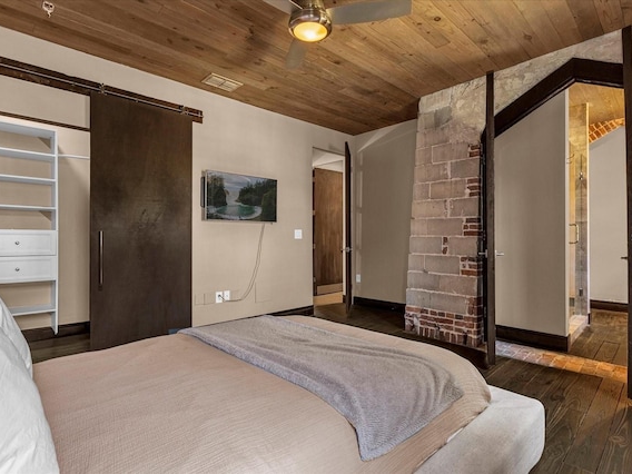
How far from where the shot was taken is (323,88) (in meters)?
3.93

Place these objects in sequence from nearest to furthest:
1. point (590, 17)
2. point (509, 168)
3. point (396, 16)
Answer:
point (396, 16), point (590, 17), point (509, 168)

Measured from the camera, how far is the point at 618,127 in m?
5.07

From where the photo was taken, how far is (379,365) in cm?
135

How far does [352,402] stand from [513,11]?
2.87m

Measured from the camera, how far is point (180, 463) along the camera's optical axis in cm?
79

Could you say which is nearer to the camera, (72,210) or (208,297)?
(72,210)

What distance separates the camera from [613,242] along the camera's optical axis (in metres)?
5.16

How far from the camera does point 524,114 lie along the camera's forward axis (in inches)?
129

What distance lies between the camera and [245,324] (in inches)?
77.6

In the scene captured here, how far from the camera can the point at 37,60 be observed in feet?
9.81

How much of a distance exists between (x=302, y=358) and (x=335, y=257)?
5813mm

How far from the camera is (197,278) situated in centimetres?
395

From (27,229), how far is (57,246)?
26 centimetres

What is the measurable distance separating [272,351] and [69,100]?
3.12 meters

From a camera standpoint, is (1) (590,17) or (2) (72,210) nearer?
(1) (590,17)

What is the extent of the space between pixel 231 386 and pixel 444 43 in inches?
122

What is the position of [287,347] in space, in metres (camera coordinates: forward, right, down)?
(1.54, -0.12, 0.47)

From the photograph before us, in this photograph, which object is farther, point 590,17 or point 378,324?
point 378,324

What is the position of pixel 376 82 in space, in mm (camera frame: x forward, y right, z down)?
(3782, 636, -1616)

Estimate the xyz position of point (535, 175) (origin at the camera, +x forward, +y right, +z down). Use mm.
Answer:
(3626, 2214, -621)

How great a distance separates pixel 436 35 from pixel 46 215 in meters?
3.68

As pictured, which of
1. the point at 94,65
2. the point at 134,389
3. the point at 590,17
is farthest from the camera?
the point at 94,65
